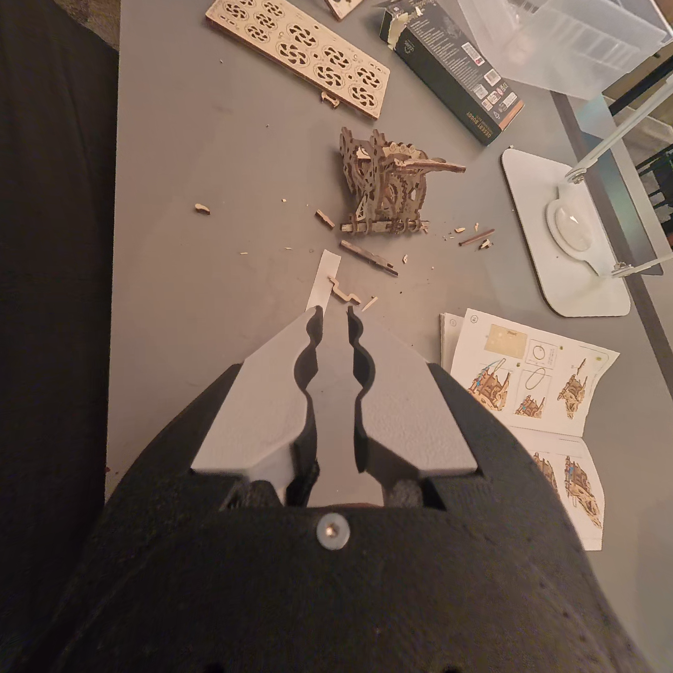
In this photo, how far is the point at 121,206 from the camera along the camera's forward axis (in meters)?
0.179

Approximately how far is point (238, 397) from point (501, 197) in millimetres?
382

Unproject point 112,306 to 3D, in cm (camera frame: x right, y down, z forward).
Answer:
(-12.9, -1.7, 16.3)

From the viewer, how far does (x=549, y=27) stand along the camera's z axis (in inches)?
13.85

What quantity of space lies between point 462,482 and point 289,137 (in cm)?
28.1

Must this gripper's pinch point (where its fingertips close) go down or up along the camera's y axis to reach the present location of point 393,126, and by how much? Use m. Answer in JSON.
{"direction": "up", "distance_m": 0.206}

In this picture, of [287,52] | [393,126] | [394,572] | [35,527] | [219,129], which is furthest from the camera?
[393,126]

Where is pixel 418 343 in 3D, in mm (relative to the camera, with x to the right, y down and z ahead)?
(69, 6, 236)

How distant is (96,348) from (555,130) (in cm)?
62.8

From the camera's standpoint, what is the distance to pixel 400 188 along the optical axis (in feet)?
0.745

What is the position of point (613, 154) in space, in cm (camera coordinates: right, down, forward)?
(47.5, -31.3, 48.4)

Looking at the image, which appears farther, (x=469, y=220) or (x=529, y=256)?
(x=529, y=256)

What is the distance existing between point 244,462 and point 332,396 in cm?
13.5

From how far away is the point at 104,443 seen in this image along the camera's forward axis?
0.147 m

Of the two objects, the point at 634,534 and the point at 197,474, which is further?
the point at 634,534

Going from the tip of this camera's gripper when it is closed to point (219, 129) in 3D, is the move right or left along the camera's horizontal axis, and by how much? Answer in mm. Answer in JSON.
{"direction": "left", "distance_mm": 91}

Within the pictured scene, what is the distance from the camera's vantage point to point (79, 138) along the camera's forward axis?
0.182 m

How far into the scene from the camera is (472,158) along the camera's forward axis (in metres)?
0.333

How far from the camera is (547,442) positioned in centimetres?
24.8

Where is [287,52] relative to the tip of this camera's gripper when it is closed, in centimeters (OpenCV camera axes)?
(-4.6, -24.7, 10.8)

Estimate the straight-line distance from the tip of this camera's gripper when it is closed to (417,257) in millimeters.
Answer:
144

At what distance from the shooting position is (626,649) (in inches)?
1.61

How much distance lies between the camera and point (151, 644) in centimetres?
3.8

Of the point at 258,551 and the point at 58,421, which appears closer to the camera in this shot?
the point at 258,551

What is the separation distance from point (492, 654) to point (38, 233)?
245 millimetres

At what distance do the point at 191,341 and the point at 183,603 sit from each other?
0.502 feet

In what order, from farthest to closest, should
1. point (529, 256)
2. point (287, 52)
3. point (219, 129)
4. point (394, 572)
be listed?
point (529, 256) > point (287, 52) > point (219, 129) > point (394, 572)
